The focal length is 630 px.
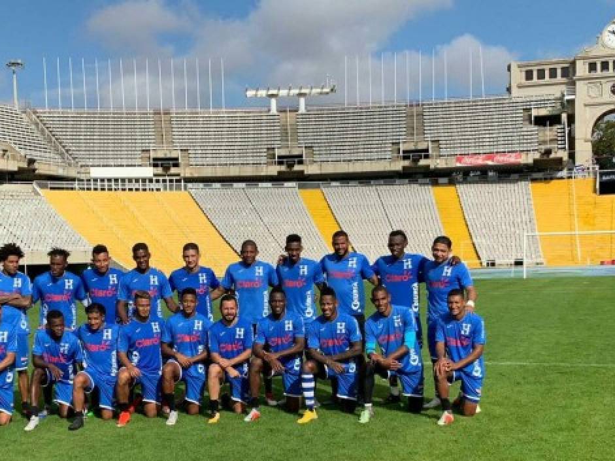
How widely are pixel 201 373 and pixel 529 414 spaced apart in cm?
342

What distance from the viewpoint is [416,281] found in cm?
754

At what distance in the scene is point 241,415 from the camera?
22.0 feet

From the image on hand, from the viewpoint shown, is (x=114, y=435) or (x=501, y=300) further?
(x=501, y=300)

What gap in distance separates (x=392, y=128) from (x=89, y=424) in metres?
43.7

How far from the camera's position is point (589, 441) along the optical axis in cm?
547

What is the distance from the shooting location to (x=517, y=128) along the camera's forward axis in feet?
153

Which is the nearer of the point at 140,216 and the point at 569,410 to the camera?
the point at 569,410

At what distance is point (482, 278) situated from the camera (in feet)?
88.0

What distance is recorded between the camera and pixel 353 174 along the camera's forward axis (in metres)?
47.7

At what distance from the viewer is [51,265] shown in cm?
770

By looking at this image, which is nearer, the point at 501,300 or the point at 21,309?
the point at 21,309

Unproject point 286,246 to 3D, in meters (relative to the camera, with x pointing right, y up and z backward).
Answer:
(-0.26, -0.20, -7.72)

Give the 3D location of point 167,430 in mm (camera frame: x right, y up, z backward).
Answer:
(-1384, -1981, -6218)

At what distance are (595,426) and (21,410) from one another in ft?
19.8

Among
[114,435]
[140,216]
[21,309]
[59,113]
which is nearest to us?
[114,435]

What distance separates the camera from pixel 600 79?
2082 inches

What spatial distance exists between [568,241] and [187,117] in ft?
95.6

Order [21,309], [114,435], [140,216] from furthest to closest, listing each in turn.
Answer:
[140,216] > [21,309] > [114,435]

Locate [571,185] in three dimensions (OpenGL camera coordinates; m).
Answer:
(17.69, 3.04, -42.55)

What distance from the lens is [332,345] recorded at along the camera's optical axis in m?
6.86

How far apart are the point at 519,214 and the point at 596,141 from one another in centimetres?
3765

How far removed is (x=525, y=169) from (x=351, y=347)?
44023 mm
